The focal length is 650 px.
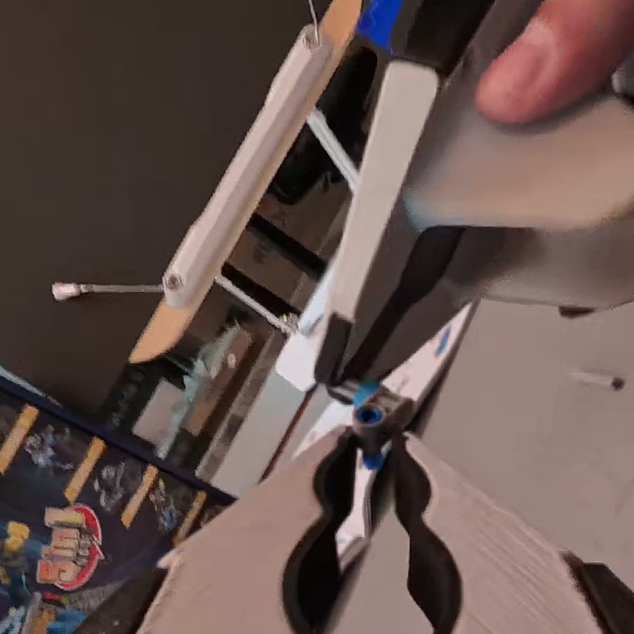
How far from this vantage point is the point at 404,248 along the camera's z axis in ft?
0.495

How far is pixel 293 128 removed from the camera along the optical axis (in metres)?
0.539

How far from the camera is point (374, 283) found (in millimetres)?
148

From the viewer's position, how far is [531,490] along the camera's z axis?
0.798ft

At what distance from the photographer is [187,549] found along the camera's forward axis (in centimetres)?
9.6

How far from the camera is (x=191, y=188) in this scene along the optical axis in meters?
0.528

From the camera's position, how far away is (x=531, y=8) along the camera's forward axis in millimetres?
154

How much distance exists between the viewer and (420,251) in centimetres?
16.6

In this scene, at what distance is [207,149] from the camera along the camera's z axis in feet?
1.740
